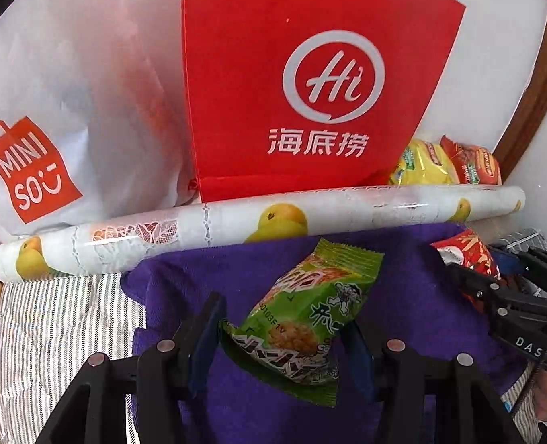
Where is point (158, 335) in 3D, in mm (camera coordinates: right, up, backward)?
(-79, -75, -141)

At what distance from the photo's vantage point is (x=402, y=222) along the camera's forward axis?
0.229 meters

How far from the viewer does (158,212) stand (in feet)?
0.607

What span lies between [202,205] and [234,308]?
0.284 feet

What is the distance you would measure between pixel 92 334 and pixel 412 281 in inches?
12.45

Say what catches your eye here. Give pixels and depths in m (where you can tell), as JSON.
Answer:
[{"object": "striped sheet", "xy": [51, 338]}, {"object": "purple towel", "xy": [244, 418], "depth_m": 0.135}, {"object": "green snack packet", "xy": [308, 318], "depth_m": 0.087}, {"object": "red paper bag", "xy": [308, 76], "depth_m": 0.159}, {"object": "white shopping bag", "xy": [55, 96]}]

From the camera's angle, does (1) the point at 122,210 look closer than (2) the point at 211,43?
No

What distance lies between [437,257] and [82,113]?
13.73 inches

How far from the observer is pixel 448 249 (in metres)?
0.152

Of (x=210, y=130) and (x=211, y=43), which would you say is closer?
(x=211, y=43)

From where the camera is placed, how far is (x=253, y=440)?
0.124 meters

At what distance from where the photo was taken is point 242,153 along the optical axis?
0.691 feet

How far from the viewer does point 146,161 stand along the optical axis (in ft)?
0.627

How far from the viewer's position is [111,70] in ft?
0.394

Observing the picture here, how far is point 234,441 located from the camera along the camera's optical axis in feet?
0.401

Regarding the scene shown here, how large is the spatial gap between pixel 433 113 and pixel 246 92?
14.04 inches

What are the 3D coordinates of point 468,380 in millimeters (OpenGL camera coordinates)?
(59, -47, -45)

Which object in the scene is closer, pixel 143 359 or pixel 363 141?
pixel 143 359
